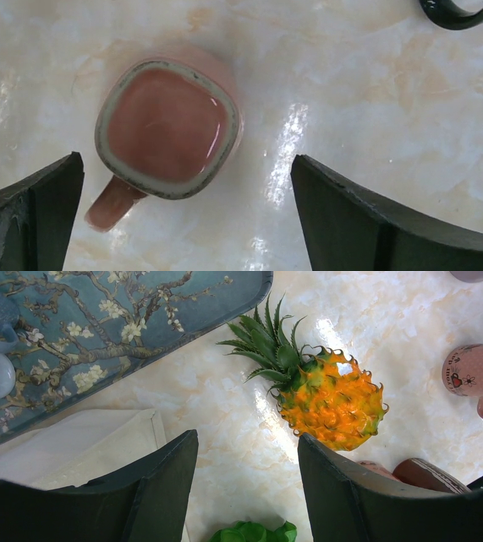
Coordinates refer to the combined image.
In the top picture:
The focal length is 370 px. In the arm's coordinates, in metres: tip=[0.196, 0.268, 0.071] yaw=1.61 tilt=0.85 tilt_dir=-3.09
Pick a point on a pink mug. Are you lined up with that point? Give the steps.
Pink mug: at (167, 129)
Going straight down, the gripper lands at: (187, 162)
Offset right in the picture ~ -0.007 m
Offset up in the picture ~ 0.013 m
Picture right, in the arm's axes = (cos(yaw), sin(yaw)) = (cos(1.61), sin(1.61)) = (-0.039, 0.999)
Picture up, in the arm's axes = (-sin(yaw), cos(yaw)) = (-0.999, -0.039)
Move = offset right * picture right + offset up * picture up = -0.007 * (-0.039, 0.999) + 0.013 * (-0.999, -0.039) = (-0.013, -0.007) m
Goal = tip + move = (0.196, 0.268) + (-0.013, -0.007) = (0.183, 0.261) m
Distance to move = sqrt((-0.013)**2 + (-0.007)**2) = 0.015 m
Lined up (within 0.02 m)? 0.015 < 0.02, so yes
